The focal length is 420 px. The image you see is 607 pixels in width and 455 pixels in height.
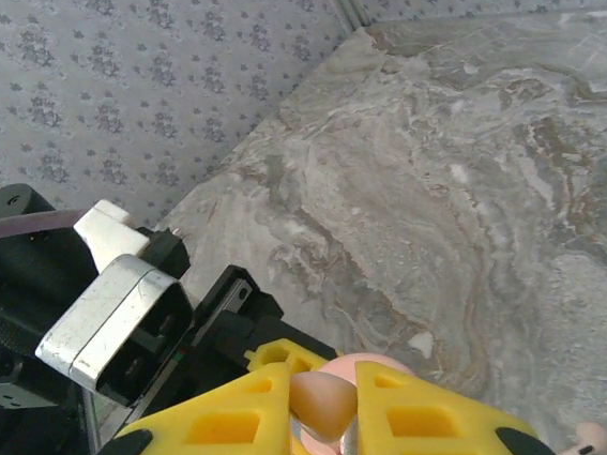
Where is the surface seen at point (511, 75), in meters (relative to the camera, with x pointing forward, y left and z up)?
(0.455, -0.232, 0.170)

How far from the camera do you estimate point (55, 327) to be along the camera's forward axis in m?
0.134

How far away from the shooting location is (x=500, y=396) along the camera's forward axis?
262 millimetres

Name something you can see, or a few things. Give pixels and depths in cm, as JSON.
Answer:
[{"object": "case", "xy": [377, 367], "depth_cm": 8.6}]

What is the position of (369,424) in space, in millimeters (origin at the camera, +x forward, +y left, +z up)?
(65, -10, -31)

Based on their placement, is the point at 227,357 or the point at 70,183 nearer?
the point at 227,357

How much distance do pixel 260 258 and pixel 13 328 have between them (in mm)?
305

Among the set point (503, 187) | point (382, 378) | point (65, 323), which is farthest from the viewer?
point (503, 187)

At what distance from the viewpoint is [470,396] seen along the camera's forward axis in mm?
272

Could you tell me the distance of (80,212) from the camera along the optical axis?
0.170 m

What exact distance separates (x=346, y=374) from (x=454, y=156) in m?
0.334

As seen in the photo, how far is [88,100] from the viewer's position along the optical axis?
655 millimetres

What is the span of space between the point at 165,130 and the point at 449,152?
49.8 centimetres

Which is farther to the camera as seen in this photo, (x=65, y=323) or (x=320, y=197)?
(x=320, y=197)

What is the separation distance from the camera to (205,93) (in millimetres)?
739

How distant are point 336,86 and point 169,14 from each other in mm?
290

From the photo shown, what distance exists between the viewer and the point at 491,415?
6.6 cm

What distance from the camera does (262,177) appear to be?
0.620 metres
